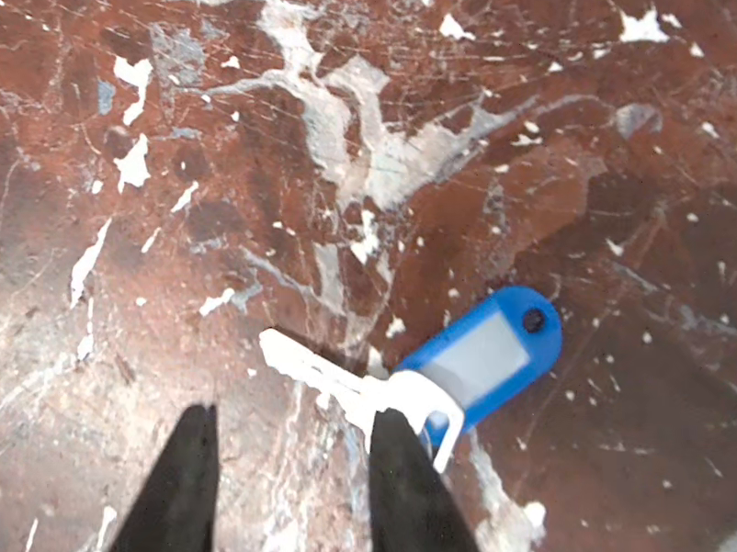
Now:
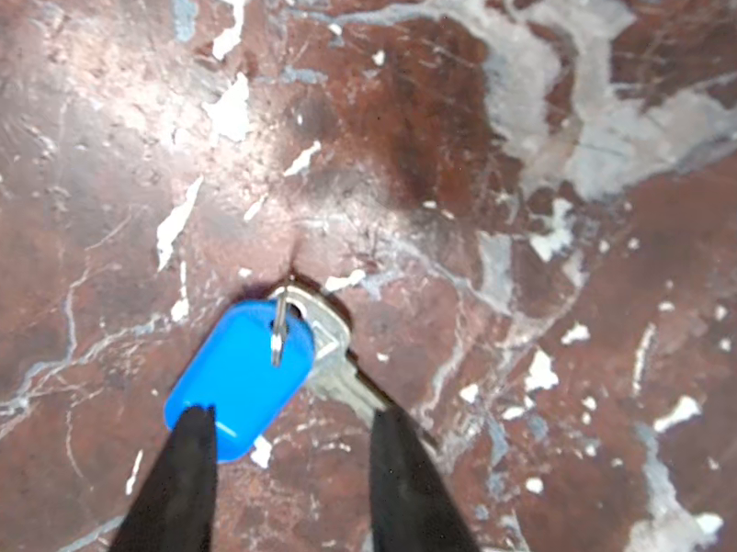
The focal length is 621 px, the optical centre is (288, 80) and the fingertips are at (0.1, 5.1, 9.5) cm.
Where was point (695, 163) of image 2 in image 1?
[446, 175]
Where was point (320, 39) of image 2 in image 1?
[196, 106]
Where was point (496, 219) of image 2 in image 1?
[325, 232]
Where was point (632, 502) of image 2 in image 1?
[471, 500]
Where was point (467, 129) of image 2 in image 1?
[297, 163]
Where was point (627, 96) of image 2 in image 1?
[394, 131]
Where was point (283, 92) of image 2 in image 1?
[171, 146]
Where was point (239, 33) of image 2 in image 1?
[142, 106]
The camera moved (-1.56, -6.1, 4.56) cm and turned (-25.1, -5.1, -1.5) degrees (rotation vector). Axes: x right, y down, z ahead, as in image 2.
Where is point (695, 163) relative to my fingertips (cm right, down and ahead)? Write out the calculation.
In image 1: (446, 175)
Lens distortion: small
Without the rotation = (446, 175) rotated by (25.1, 5.1, 1.5) degrees = (514, -99)
Shift in y = -99 − 163 = -262 px
Pixels from centre = -99 − 80 = -179 px
Depth = (focal length × move down − pixels from centre × move ahead) ÷ shift = (621 × (-6.1) − (-179) × 4.56) ÷ (-262) = (-3788.1 − (-816.24)) ÷ (-262) = -2971.86 ÷ (-262) = 11.3 cm
Right of the camera = (x − centre x) × depth ÷ focal length = (695 − 288) × 11.3 ÷ 621 = 7.4 cm
Down from the camera = (y − centre y) × depth ÷ focal length = (163 − 80) × 11.3 ÷ 621 = 1.5 cm
From the fingertips = (right, down, depth) − fingertips = (7.4, 1.5, 11.3) − (0.1, 5.1, 9.5) = (7.3, -3.6, 1.8) cm
Is that point where the fingertips would close? no
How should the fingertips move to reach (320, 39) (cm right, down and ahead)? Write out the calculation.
In image 1: (196, 106)
Lens distortion: small
Without the rotation = (196, 106) rotated by (25.1, 5.1, 1.5) degrees = (251, -181)
Shift in y = -181 − 39 = -220 px
Pixels from centre = -181 − 80 = -261 px
Depth = (focal length × move down − pixels from centre × move ahead) ÷ shift = (621 × (-6.1) − (-261) × 4.56) ÷ (-220) = (-3788.1 − (-1190.16)) ÷ (-220) = -2597.94 ÷ (-220) = 11.8 cm
Right of the camera = (x − centre x) × depth ÷ focal length = (320 − 288) × 11.8 ÷ 621 = 0.6 cm
Down from the camera = (y − centre y) × depth ÷ focal length = (39 − 80) × 11.8 ÷ 621 = -0.8 cm
From the fingertips = (right, down, depth) − fingertips = (0.6, -0.8, 11.8) − (0.1, 5.1, 9.5) = (0.5, -5.9, 2.3) cm
Is that point where the fingertips would close? no
